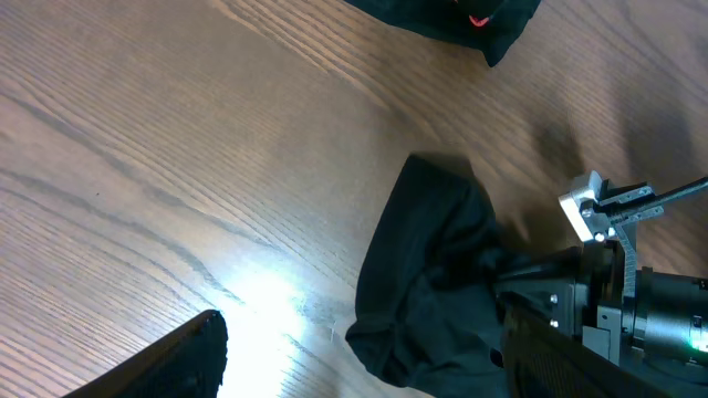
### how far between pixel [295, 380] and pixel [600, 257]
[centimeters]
About 30 cm

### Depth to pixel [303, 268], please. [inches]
About 15 in

